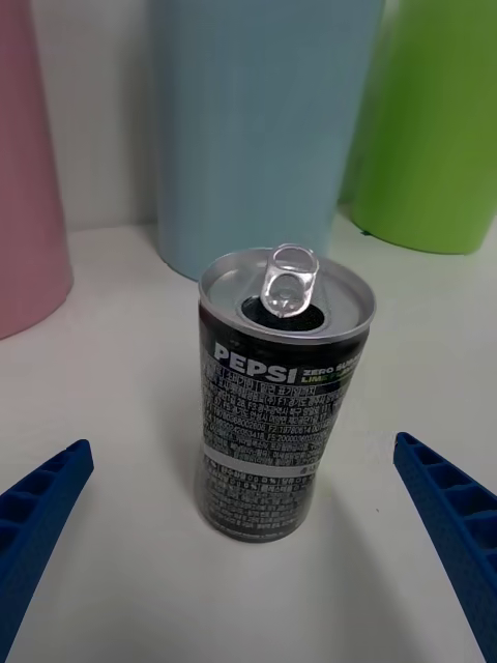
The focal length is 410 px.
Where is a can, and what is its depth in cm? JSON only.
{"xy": [279, 353], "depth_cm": 10.3}
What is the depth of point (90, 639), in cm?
12.8
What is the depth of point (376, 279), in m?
0.362
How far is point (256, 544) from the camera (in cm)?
15.7
